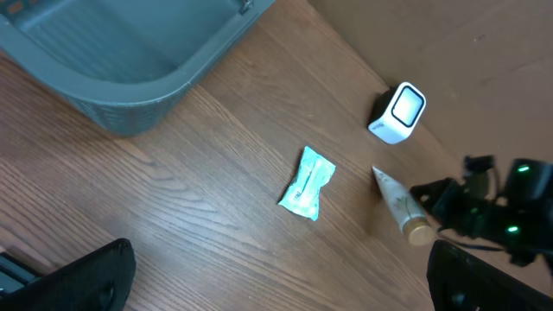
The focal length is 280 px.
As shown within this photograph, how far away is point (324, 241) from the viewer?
570 millimetres

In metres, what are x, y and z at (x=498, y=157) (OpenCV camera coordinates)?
(0.591, 0.003, 0.742)

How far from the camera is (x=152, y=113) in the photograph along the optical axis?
0.37m

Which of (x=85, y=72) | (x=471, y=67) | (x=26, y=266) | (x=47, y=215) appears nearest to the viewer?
(x=26, y=266)

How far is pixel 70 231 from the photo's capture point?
39.6 centimetres

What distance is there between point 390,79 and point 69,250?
767mm

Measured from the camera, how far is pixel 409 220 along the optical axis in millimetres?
510

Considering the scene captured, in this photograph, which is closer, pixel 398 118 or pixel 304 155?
pixel 304 155

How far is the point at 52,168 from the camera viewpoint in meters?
0.40

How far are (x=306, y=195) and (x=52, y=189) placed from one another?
16.34 inches

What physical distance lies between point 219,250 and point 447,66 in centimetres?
63.1

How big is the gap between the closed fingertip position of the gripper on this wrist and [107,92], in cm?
25.9

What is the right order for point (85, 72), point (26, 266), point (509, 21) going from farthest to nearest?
point (509, 21)
point (85, 72)
point (26, 266)

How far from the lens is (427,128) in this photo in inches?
30.99

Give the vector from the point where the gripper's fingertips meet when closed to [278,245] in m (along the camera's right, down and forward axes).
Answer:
(0.002, 0.133, 0.430)

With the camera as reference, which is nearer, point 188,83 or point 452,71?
point 188,83

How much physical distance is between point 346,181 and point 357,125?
14.5 cm

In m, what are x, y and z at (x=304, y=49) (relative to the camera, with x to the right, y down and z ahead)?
(0.062, -0.249, 0.653)

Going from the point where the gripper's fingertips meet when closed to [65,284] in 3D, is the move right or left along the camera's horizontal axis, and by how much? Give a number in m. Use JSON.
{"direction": "left", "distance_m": 0.051}

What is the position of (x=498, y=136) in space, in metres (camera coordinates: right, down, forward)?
(0.555, -0.050, 0.700)

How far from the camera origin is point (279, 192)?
549 millimetres

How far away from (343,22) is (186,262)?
2.104 feet

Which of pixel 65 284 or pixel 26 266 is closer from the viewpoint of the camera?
pixel 65 284

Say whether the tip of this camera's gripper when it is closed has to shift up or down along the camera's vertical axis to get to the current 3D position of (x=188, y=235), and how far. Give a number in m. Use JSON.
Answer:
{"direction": "down", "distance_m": 0.097}

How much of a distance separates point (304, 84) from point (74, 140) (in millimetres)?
446

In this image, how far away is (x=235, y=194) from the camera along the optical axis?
20.08 inches

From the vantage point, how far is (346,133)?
65.5cm
